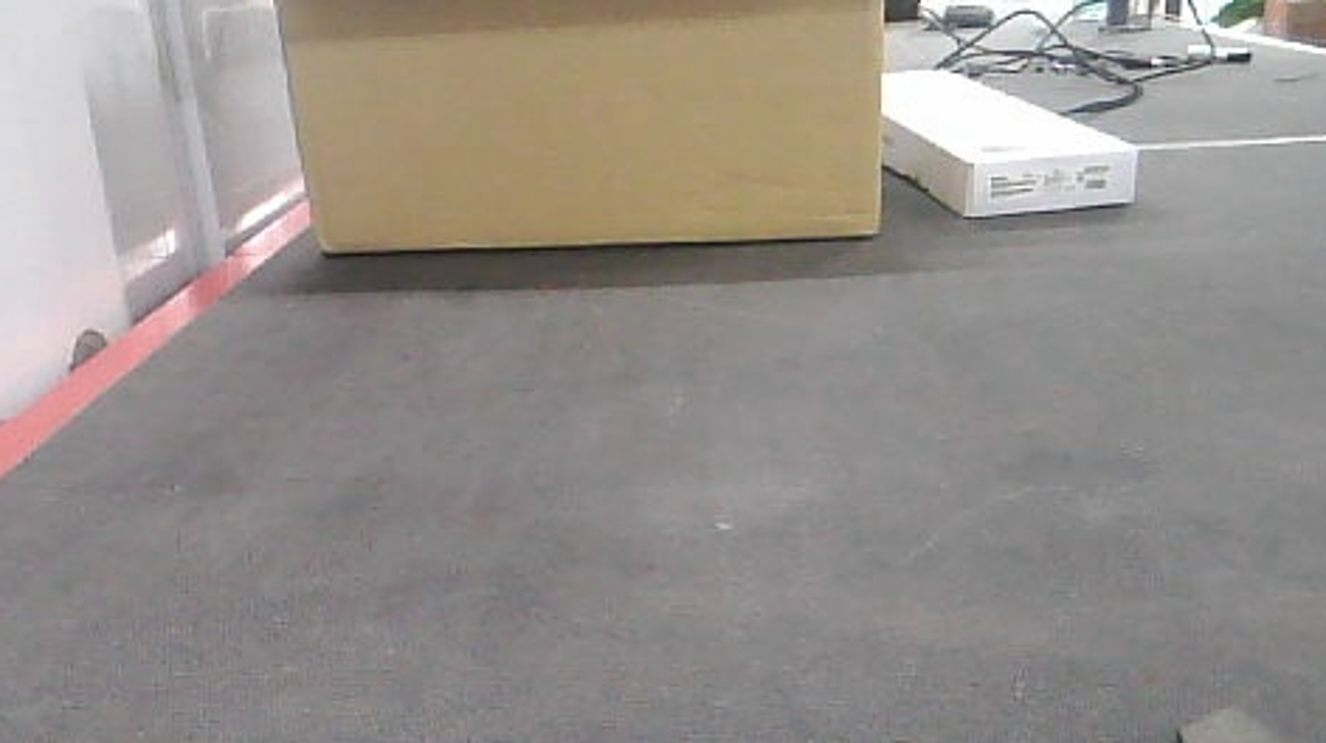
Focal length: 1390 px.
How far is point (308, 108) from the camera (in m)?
1.101
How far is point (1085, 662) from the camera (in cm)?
48.4
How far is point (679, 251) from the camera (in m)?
1.096
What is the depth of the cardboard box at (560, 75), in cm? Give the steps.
Physical size ≈ 45.4 cm
Edge pixels: (290, 85), (878, 64)
Apparent size = sqrt((878 - 290)^2 + (85 - 64)^2) = 588 px
Depth = focal length * physical size / apparent size = 1390 * 45.4 / 588 = 107.3 cm
